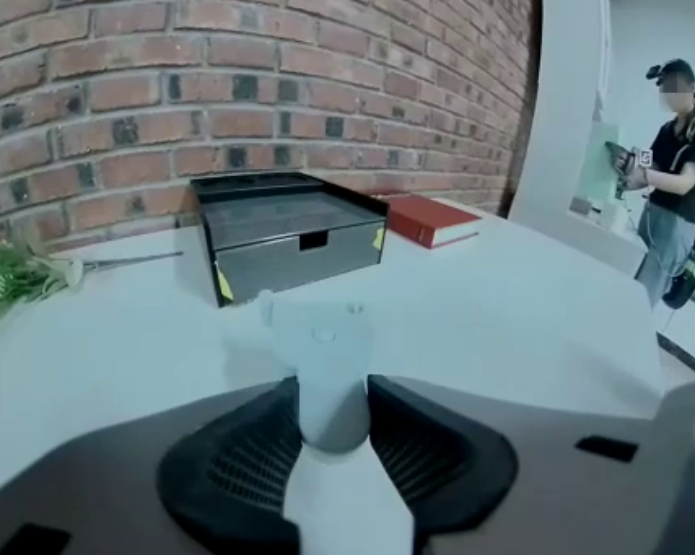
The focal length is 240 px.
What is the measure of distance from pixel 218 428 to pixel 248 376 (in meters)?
0.112

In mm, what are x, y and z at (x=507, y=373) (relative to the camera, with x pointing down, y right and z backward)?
(83, 135, -186)

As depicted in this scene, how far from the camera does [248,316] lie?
212 millimetres

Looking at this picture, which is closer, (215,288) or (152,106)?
(215,288)

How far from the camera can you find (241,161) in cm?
37.6

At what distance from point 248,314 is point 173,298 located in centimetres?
8.5

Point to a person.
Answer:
(668, 183)

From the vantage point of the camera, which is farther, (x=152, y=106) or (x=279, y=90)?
(x=279, y=90)

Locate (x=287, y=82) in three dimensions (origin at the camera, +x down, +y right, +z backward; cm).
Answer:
(-34.0, -10.1, -34.4)

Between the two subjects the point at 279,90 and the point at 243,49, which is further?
the point at 279,90

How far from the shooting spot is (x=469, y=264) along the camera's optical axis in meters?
0.349

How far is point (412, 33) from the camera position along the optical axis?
0.409 meters

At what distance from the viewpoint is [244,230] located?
0.222 m

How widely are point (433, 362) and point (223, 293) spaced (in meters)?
0.189

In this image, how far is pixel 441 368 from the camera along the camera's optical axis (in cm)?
18.9

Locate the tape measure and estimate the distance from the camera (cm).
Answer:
(329, 352), 11.3 cm

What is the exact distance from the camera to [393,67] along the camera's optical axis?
43.5 centimetres

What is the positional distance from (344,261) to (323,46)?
410 millimetres

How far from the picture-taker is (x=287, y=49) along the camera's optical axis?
311 millimetres
